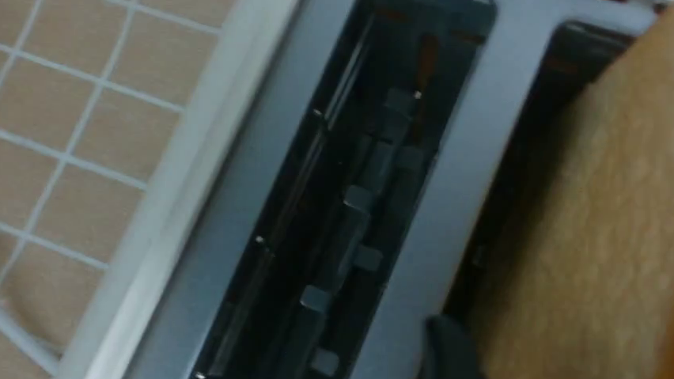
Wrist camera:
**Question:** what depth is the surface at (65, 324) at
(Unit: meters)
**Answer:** Depth: 0.311 m.

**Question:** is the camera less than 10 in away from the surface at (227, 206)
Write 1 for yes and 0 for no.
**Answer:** 1

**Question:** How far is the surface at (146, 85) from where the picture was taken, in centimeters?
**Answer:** 33.4 cm or so.

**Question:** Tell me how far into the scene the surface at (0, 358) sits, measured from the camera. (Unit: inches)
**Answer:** It's roughly 12.1 in from the lens.

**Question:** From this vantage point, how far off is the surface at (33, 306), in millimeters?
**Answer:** The surface at (33, 306) sits about 313 mm away.

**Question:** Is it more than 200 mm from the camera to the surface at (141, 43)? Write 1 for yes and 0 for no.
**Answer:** 1

